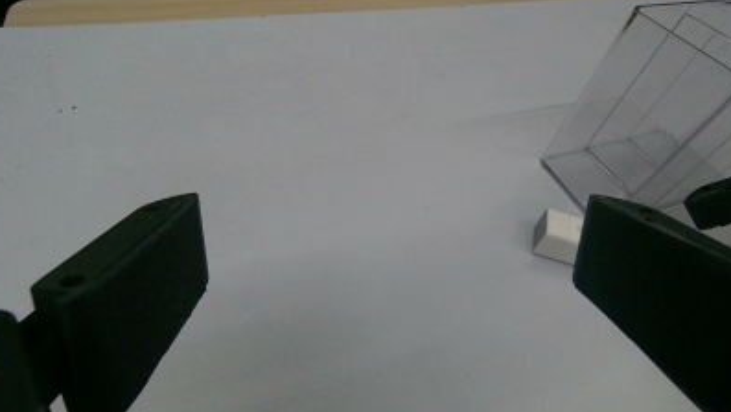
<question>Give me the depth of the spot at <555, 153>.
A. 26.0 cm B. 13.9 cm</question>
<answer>A</answer>
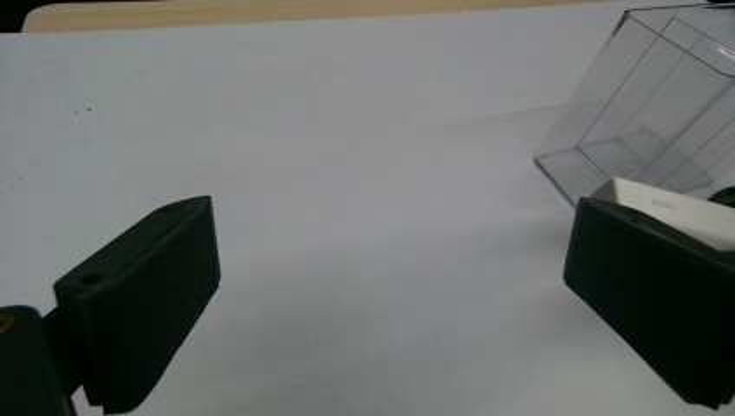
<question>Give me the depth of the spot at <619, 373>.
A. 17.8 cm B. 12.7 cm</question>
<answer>A</answer>
